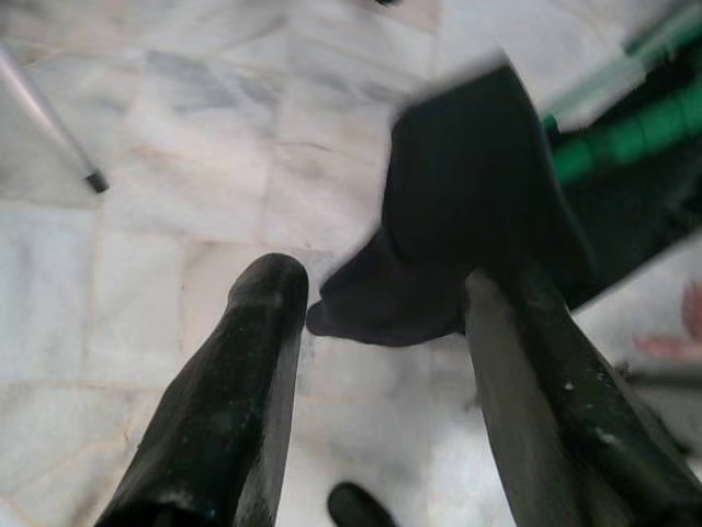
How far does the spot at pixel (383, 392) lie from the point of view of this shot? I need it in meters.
0.692 m
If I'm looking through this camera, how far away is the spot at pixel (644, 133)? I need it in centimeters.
15.1 cm
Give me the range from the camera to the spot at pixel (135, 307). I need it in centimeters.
68.8 cm
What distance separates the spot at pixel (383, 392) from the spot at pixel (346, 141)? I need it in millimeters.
454 mm
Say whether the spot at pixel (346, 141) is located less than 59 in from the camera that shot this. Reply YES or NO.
YES
